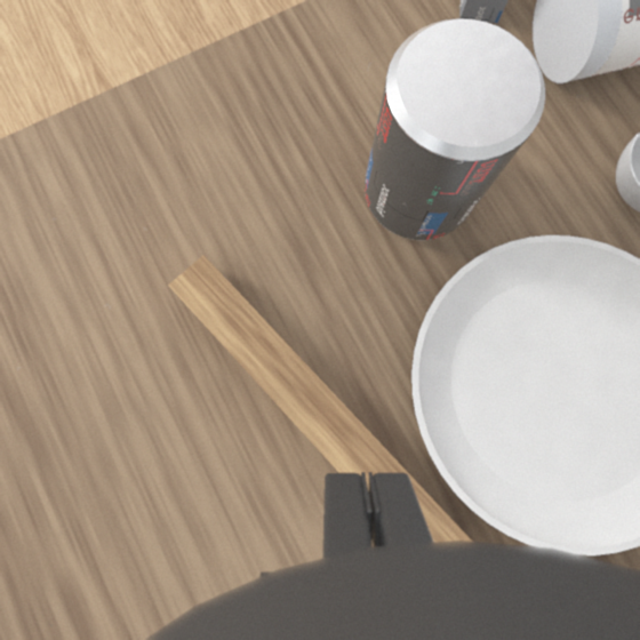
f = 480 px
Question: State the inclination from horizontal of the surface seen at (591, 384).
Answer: 0 degrees

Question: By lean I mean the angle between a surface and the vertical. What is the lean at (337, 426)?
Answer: 90 degrees

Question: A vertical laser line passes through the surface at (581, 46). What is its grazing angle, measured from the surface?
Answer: 0 degrees

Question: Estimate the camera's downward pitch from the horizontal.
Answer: 79 degrees

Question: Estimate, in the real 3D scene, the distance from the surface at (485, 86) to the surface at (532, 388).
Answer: 17.8 cm

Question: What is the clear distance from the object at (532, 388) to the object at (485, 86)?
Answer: 2.4 cm

